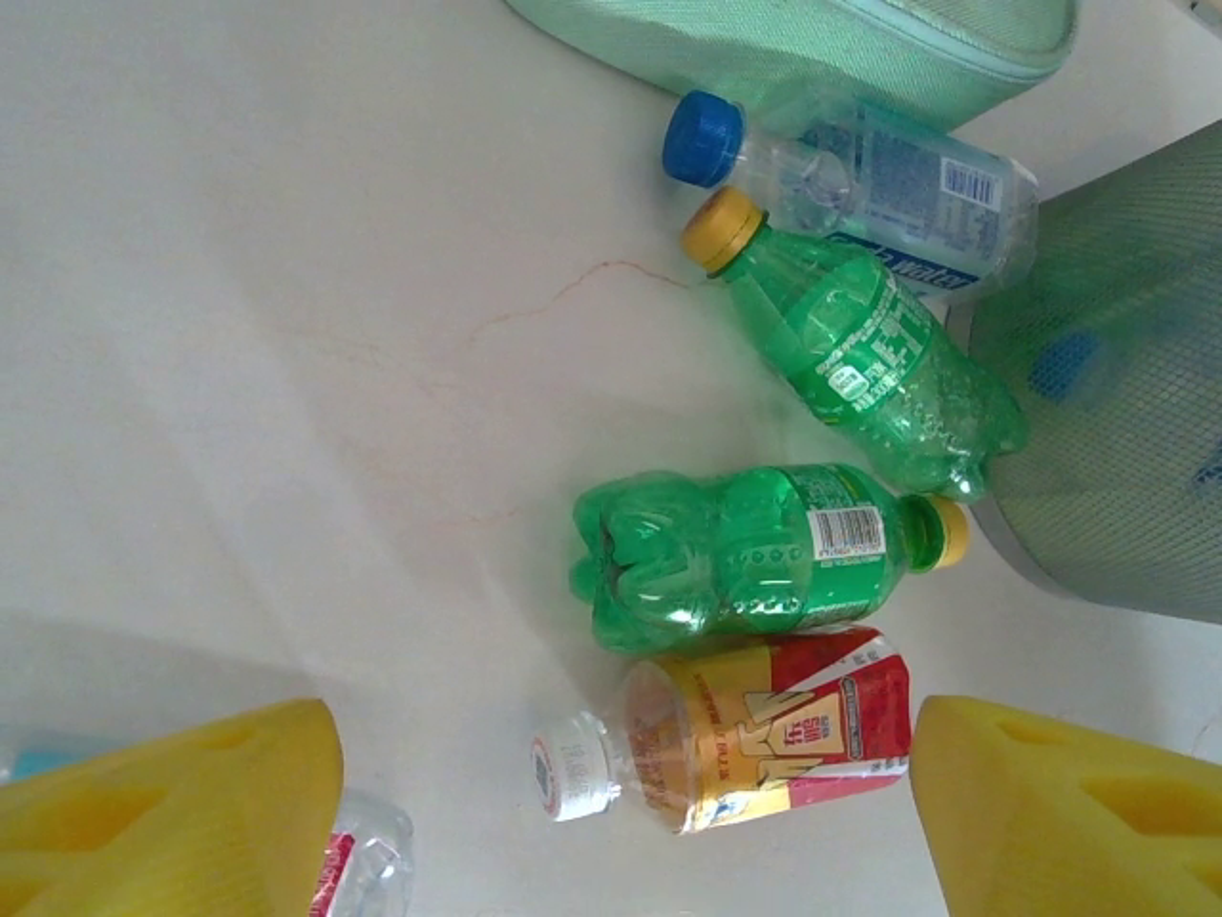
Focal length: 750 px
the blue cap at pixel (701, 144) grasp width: 29 millimeters
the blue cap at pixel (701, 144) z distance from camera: 274 millimeters
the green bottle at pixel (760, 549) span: 160 millimeters
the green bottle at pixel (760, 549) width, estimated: 57 millimeters
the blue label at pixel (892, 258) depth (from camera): 304 millimeters
